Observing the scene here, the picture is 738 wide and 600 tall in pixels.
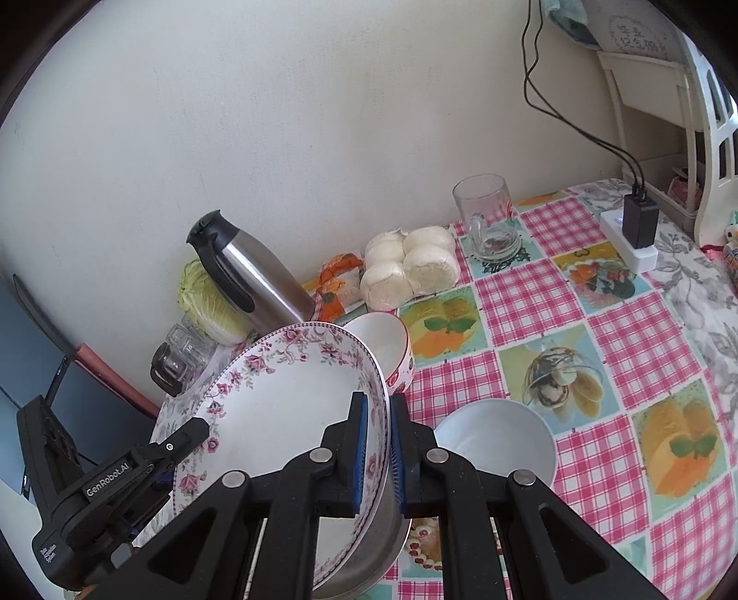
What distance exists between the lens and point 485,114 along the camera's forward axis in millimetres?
376

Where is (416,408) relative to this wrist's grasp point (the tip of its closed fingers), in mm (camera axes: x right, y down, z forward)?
(48, 59, 185)

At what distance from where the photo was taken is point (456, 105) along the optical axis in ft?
1.221

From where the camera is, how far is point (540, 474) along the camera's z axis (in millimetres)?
169

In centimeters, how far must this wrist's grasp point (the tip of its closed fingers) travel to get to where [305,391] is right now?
7.7

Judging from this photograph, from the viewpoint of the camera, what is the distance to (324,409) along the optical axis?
175 millimetres

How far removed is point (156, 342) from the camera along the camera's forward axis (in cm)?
87.6

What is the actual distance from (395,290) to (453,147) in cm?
30.2

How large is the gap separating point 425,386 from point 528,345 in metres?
0.132

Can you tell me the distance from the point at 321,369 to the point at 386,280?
230 mm

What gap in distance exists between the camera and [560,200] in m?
0.393

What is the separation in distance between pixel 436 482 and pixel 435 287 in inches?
13.94

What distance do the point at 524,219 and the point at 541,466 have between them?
40.8cm

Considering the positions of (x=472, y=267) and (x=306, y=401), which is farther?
(x=472, y=267)

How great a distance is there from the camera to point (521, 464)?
7.73 inches

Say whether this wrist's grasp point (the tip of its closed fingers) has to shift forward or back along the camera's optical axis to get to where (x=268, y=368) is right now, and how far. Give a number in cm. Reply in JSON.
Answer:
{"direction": "forward", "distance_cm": 7.6}

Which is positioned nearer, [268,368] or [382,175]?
[268,368]

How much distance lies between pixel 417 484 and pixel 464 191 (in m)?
0.402

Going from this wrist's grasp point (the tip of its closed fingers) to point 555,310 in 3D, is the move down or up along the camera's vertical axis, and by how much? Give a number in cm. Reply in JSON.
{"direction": "up", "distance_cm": 5.4}

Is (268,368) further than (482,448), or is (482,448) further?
(482,448)

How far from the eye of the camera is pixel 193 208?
515 mm

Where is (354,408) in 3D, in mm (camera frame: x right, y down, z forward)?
(-8, 32, 107)

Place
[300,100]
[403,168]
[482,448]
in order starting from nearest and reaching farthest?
[482,448] → [300,100] → [403,168]

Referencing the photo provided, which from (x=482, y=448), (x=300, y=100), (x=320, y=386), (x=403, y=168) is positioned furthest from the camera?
(x=403, y=168)

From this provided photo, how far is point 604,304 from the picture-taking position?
26.0cm

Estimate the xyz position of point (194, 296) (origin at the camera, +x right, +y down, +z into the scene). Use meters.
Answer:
(-0.355, -0.058, 0.479)

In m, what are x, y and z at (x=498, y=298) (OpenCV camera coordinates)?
(0.165, -0.035, 0.349)
